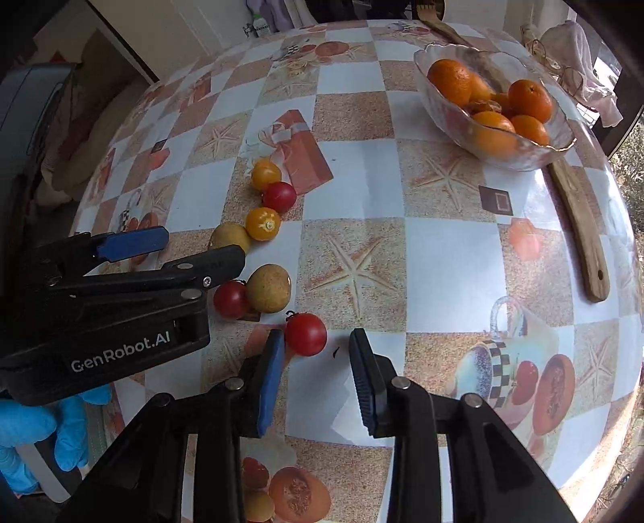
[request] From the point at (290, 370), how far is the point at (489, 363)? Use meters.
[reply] about 0.113 meters
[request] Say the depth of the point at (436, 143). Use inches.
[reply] about 5.7 inches
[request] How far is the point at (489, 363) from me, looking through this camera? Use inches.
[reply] about 4.2 inches
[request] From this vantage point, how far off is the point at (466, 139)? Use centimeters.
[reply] about 11.9 centimeters
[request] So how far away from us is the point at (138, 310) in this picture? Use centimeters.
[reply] about 6.1 centimeters
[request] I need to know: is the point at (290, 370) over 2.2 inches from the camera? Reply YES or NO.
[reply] YES
